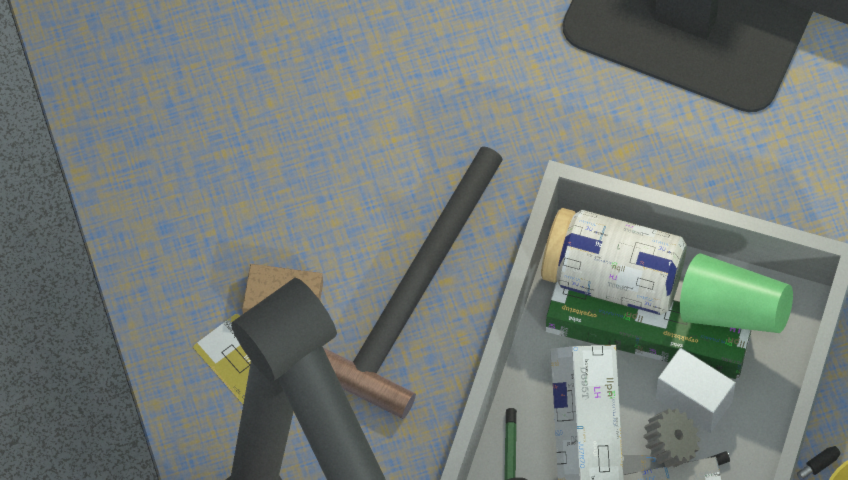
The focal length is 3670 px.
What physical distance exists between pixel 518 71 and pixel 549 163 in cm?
15.8

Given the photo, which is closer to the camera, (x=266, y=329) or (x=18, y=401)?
(x=266, y=329)

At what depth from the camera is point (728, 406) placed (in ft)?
11.17

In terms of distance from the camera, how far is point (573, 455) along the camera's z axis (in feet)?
10.77

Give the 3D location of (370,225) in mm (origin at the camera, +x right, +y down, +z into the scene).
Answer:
(-51, -14, 3497)

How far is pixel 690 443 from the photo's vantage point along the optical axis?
3.33 metres

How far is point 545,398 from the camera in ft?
11.21

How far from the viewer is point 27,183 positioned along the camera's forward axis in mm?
4477

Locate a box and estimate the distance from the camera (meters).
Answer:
[646,331], 3.402 meters

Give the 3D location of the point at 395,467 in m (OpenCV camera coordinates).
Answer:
(-0.026, 0.210, 3.393)

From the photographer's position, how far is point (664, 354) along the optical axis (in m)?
3.42

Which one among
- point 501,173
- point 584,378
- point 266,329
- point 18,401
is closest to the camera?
point 266,329

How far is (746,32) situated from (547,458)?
0.48 metres

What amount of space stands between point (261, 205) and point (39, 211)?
3.292 ft

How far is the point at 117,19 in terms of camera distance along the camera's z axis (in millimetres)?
3594

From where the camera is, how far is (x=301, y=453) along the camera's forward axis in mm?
3400

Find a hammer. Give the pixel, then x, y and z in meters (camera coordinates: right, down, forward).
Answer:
[411,293], at (-0.012, 0.050, 3.440)

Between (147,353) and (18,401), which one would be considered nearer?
(147,353)

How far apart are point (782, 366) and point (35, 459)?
1.21m
